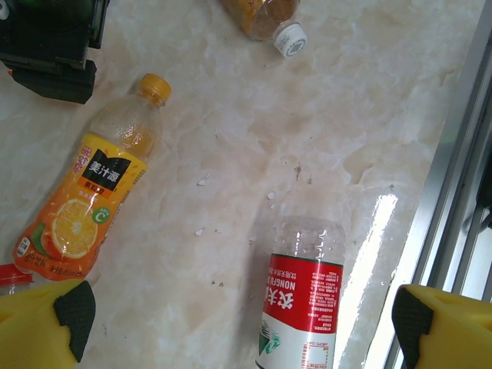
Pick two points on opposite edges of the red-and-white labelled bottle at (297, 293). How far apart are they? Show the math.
Physical size ≈ 6.0 cm
Edges: (265, 290), (339, 299)
Size in the image = √((339 - 265)² + (299 - 290)²) = 75 px
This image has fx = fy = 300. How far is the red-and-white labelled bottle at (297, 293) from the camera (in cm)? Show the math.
Distance from the camera = focal length · physical size / size in the image = 300 · 6.0 / 75 = 24.0 cm
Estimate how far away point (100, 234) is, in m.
0.27
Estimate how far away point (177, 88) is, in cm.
33.8
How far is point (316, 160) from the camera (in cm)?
32.2
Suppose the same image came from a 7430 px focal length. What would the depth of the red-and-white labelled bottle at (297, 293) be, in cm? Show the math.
Distance from the camera = focal length · physical size / size in the image = 7430 · 6.0 / 75 = 594.4 cm
